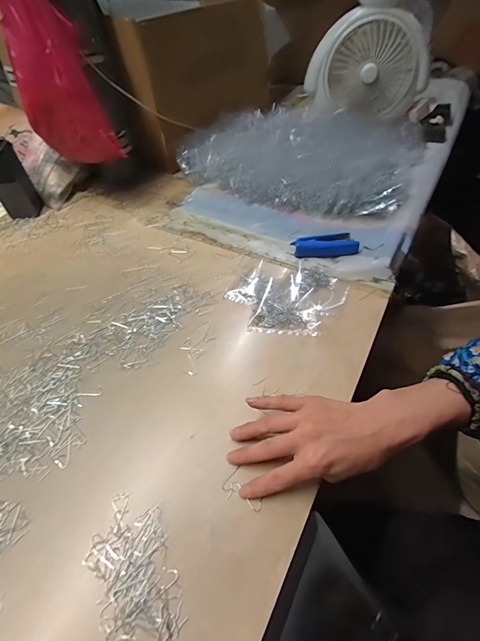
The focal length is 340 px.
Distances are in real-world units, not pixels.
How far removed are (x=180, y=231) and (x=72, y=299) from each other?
21.4 cm

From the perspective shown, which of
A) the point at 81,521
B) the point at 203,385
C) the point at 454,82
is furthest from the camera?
the point at 454,82

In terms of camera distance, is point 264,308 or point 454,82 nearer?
point 264,308

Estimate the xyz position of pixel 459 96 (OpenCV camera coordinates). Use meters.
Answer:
(0.584, -0.595, 0.906)

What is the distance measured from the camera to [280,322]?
46.2 cm

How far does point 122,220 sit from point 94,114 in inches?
6.76

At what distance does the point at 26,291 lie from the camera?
1.729 ft

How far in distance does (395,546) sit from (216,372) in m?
0.357

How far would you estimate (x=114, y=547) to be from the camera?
0.310 meters

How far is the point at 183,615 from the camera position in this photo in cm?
27.8

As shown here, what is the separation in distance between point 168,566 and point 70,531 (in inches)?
3.93

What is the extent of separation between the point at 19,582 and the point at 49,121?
62.4 centimetres

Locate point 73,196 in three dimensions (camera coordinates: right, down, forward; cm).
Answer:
(-34.3, -25.5, 70.1)

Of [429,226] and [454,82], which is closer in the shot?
[429,226]

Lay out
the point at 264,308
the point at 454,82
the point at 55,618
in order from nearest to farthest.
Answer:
the point at 55,618 < the point at 264,308 < the point at 454,82

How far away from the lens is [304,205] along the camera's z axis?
623mm

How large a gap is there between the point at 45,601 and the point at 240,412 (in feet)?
0.767

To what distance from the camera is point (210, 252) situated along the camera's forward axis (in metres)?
0.569

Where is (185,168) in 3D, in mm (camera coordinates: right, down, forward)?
(-112, -313, 702)

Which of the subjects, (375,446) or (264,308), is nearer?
(375,446)

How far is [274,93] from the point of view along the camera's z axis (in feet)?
3.494

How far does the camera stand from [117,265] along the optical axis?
0.559 m

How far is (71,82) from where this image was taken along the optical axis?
518mm
